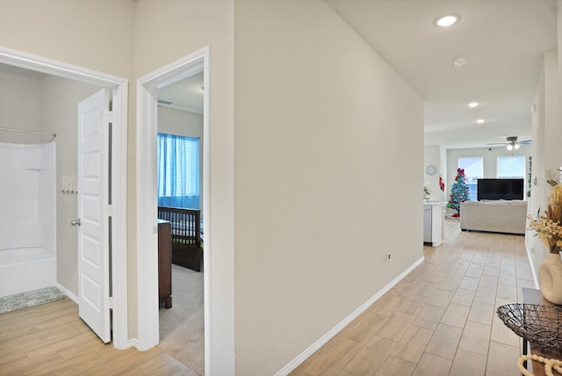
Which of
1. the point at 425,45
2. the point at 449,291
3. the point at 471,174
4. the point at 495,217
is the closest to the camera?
the point at 425,45

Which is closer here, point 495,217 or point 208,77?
point 208,77

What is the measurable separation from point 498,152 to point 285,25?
40.9 ft

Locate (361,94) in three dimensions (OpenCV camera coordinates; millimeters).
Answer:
(771, -898, 2955)

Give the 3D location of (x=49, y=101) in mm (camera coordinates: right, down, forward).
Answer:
(-2774, -1037, 3691)

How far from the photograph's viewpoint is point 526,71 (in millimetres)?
3713

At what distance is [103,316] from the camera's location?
2.42 meters

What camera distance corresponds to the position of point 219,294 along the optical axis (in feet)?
5.80

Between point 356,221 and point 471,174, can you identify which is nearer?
point 356,221

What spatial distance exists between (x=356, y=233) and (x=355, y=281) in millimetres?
447

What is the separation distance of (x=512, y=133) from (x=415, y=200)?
6.15 metres

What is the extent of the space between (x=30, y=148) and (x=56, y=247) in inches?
53.7

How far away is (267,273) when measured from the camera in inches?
74.6

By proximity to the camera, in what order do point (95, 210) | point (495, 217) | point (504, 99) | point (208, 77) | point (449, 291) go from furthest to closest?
point (495, 217) > point (504, 99) > point (449, 291) > point (95, 210) > point (208, 77)

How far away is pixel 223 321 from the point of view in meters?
1.75

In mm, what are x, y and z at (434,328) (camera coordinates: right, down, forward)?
(1333, 1218, 2678)

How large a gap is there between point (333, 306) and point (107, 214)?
6.29 ft

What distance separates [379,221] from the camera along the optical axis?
11.0ft

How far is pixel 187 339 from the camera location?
251 centimetres

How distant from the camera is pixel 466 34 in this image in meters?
2.81

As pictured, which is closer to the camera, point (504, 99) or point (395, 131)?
point (395, 131)

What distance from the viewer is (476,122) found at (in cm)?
699

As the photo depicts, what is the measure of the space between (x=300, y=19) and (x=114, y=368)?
2728mm
